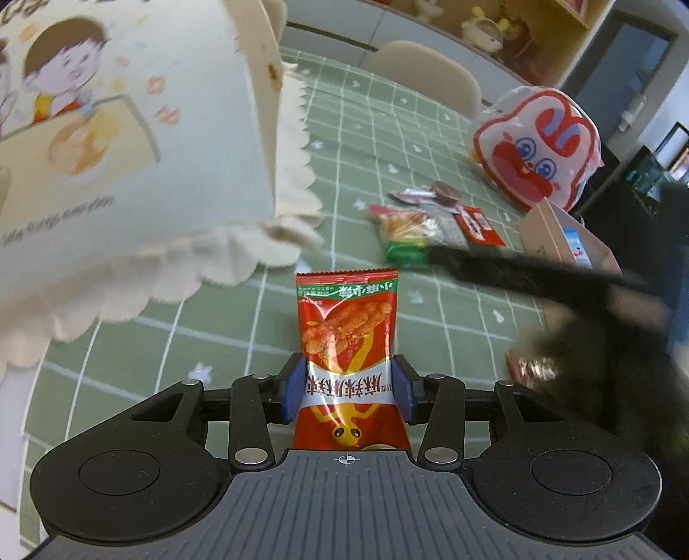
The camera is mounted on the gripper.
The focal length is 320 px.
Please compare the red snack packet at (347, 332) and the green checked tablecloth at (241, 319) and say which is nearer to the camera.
The red snack packet is closer.
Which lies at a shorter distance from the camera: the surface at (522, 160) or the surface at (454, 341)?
I'd say the surface at (454, 341).
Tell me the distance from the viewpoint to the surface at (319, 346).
It's roughly 0.136 m from the lens.
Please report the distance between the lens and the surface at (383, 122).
Maybe 0.473 m.
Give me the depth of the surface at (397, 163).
Depth: 0.402 m.
